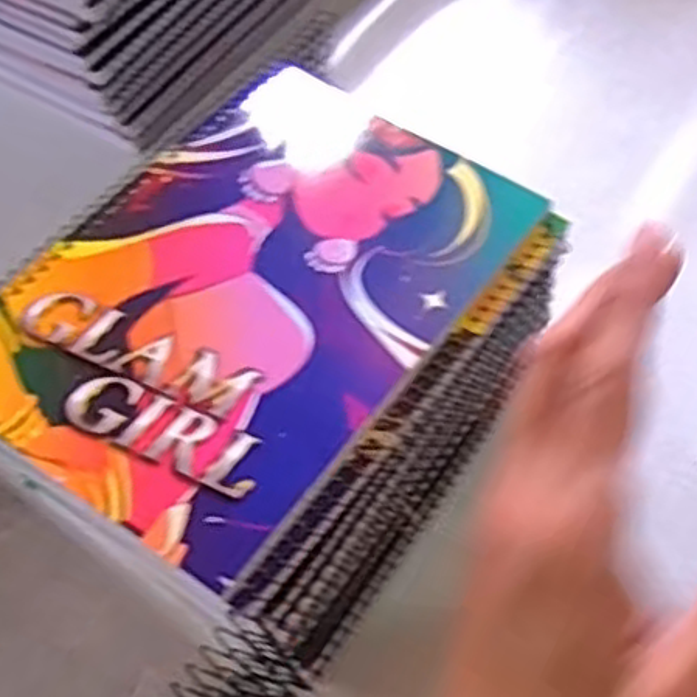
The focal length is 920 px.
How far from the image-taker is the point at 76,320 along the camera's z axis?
0.355m

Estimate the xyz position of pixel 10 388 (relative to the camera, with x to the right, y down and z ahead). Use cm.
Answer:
(-11.4, 1.3, 34.2)

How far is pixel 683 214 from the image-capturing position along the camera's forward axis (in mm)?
504

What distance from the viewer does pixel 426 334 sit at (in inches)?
13.36

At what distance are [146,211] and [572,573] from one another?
23.7 cm

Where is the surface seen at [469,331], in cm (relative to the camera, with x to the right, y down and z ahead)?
(4.7, -0.7, 34.3)

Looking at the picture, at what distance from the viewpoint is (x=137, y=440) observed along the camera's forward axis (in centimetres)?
32.8

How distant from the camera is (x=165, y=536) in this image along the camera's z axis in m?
0.307

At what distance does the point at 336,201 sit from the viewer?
1.235ft

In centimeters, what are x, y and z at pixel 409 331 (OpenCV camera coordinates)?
(2.4, -0.7, 34.1)

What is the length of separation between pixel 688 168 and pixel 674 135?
0.026m

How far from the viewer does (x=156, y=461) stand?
32.2cm

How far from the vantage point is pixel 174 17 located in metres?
0.530

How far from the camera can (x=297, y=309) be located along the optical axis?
348mm

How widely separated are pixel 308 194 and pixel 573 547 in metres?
0.212
